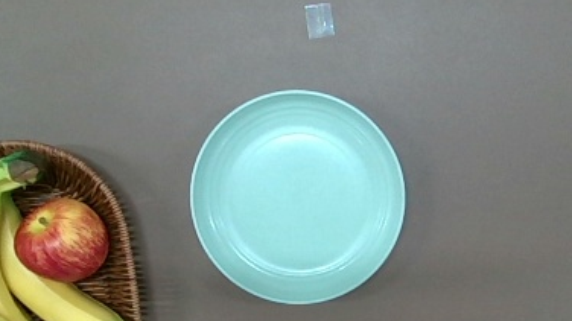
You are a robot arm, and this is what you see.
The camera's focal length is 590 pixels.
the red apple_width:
78 mm
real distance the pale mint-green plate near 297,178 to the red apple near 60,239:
220 mm
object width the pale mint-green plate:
196 mm
